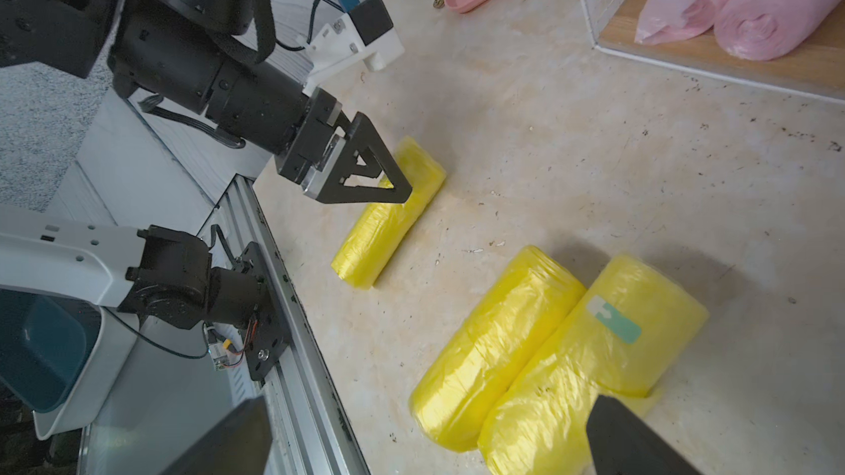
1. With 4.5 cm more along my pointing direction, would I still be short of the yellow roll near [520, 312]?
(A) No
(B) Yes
B
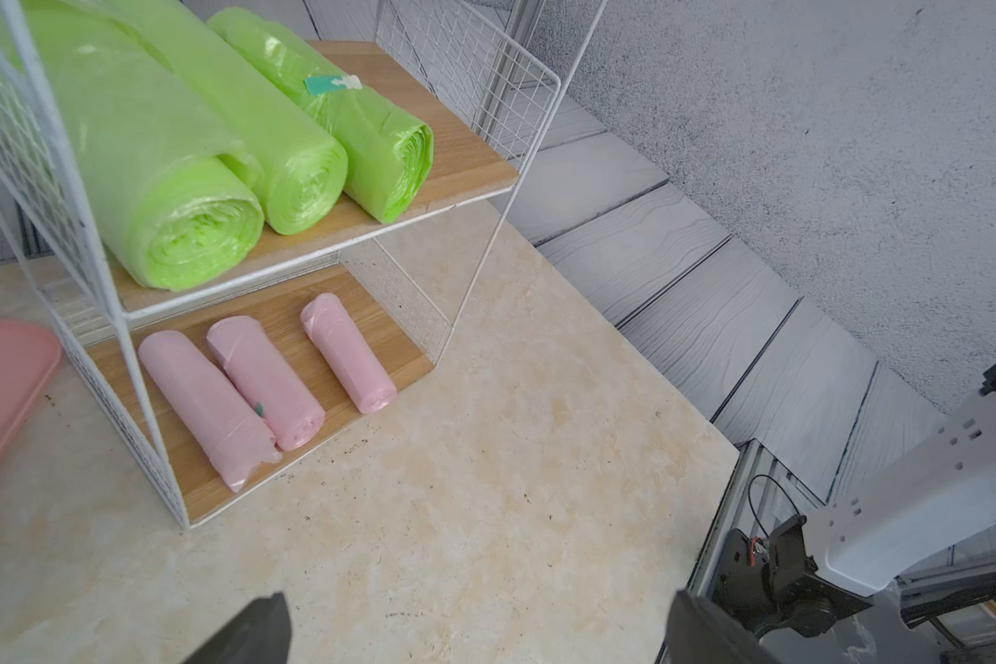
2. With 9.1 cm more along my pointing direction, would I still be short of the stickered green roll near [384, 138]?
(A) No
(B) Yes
B
